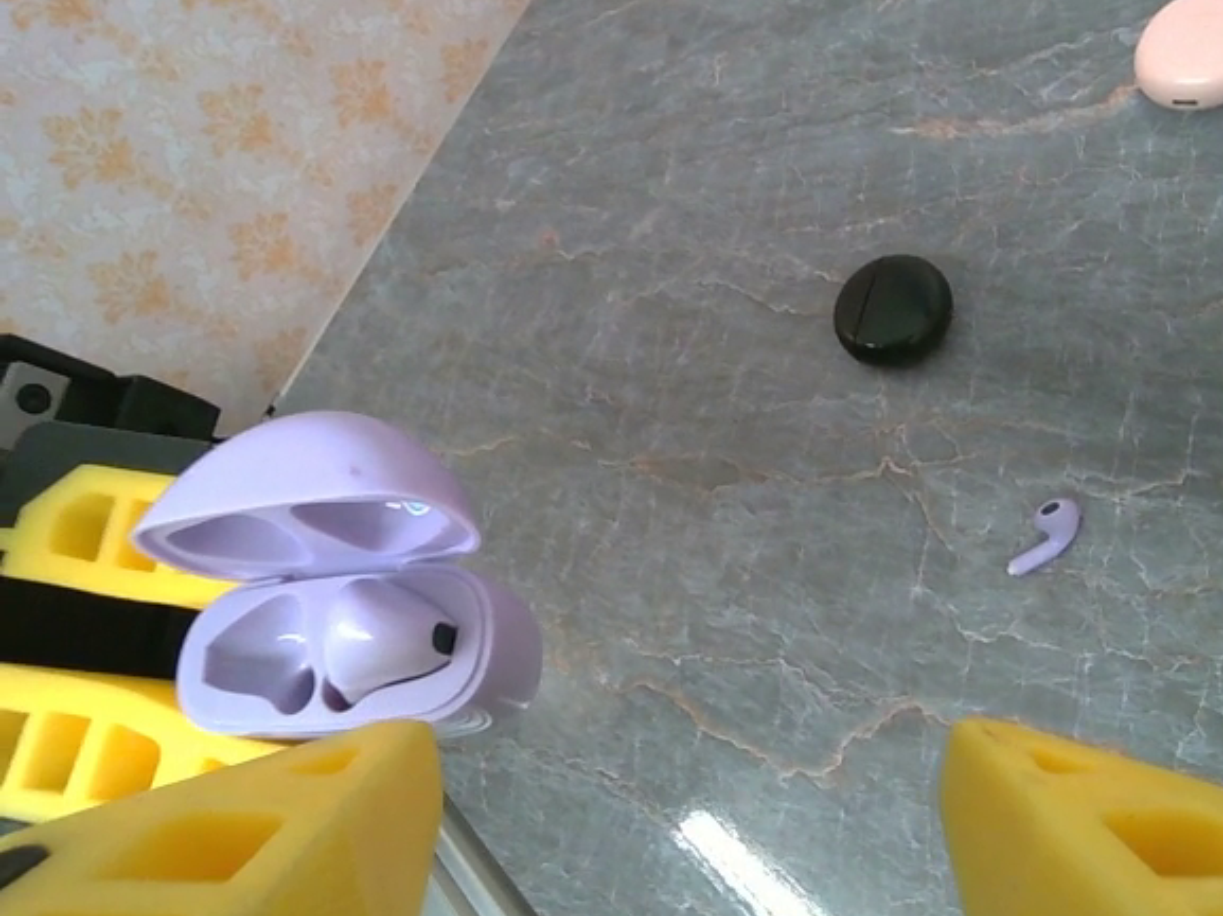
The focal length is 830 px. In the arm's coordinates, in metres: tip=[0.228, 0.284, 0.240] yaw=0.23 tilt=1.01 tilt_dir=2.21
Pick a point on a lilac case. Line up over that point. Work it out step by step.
Lilac case: pixel (331, 514)
Going straight down, the gripper lands at: (1062, 803)
Gap right in the picture ≈ -0.037 m
Gap up in the picture ≈ 0.029 m
Picture right, in the arm's axes = (cos(yaw), sin(yaw)) = (cos(0.23), sin(0.23)) = (0.974, 0.228)
Picture up, in the arm's axes = (-sin(yaw), cos(yaw)) = (-0.228, 0.974)
Move = gap right · picture right + gap up · picture up = -0.037 · (0.974, 0.228) + 0.029 · (-0.228, 0.974) = (-0.043, 0.020) m
Target = tip + move = (0.228, 0.284) + (-0.043, 0.020) = (0.185, 0.304) m
Distance to move = √((-0.043)² + 0.020²) = 0.047 m
Lined up before moving (within 0.02 m)? 0.047 ≥ 0.02, so no
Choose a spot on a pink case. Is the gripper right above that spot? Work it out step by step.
Pink case: pixel (1217, 39)
Going straight down, the gripper lands at: (1062, 803)
Gap right in the picture ≈ 0.107 m
Gap up in the picture ≈ 0.257 m
Picture right, in the arm's axes = (cos(yaw), sin(yaw)) = (cos(0.23), sin(0.23)) = (0.974, 0.228)
Picture up, in the arm's axes = (-sin(yaw), cos(yaw)) = (-0.228, 0.974)
Move = gap right · picture right + gap up · picture up = 0.107 · (0.974, 0.228) + 0.257 · (-0.228, 0.974) = (0.046, 0.275) m
Target = tip + move = (0.228, 0.284) + (0.046, 0.275) = (0.274, 0.559) m
Distance to move = √(0.046² + 0.275²) = 0.279 m
Lined up (within 0.02 m)? 0.279 ≥ 0.02, so no
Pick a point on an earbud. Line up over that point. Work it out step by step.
Earbud: pixel (1056, 516)
Going straight down, the gripper lands at: (1062, 803)
Gap right in the picture ≈ 0.016 m
Gap up in the picture ≈ 0.092 m
Picture right, in the arm's axes = (cos(yaw), sin(yaw)) = (cos(0.23), sin(0.23)) = (0.974, 0.228)
Picture up, in the arm's axes = (-sin(yaw), cos(yaw)) = (-0.228, 0.974)
Move = gap right · picture right + gap up · picture up = 0.016 · (0.974, 0.228) + 0.092 · (-0.228, 0.974) = (-0.005, 0.093) m
Target = tip + move = (0.228, 0.284) + (-0.005, 0.093) = (0.223, 0.377) m
Distance to move = √((-0.005)² + 0.093²) = 0.093 m
Lined up before moving (within 0.02 m)? 0.093 ≥ 0.02, so no
